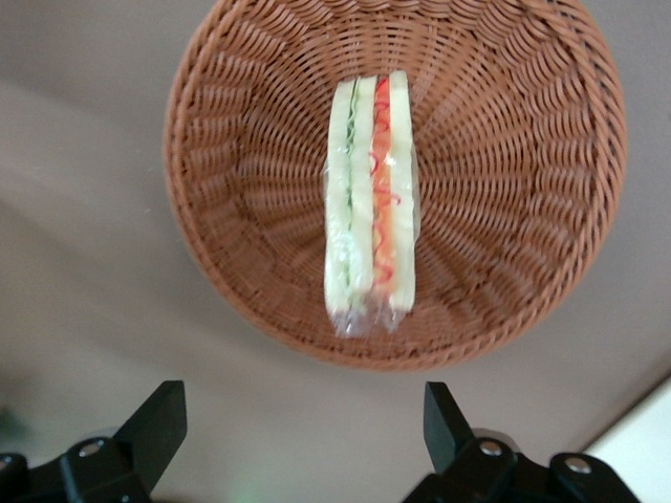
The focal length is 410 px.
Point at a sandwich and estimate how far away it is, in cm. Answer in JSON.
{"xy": [369, 204], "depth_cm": 22.6}
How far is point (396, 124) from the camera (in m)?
0.238
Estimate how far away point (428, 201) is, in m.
0.304
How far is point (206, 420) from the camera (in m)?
0.469
